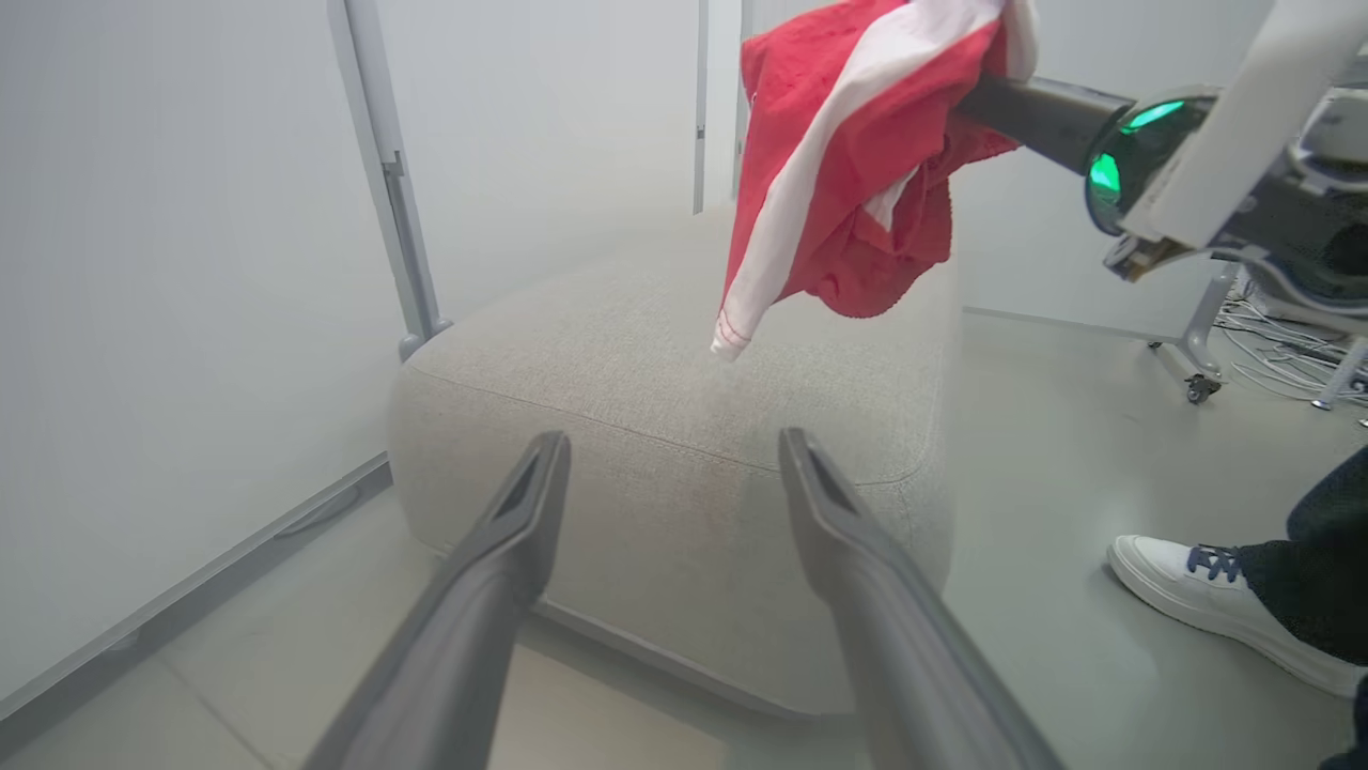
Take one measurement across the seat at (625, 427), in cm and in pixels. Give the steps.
True size ≈ 51.1 cm
Edge pixels: (400, 369), (954, 512)
Size in pixels = sqrt((954 - 400)^2 + (512 - 369)^2) = 572 px
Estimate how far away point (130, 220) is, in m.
0.470
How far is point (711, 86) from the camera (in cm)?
144.8
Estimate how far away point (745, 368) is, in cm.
43.7
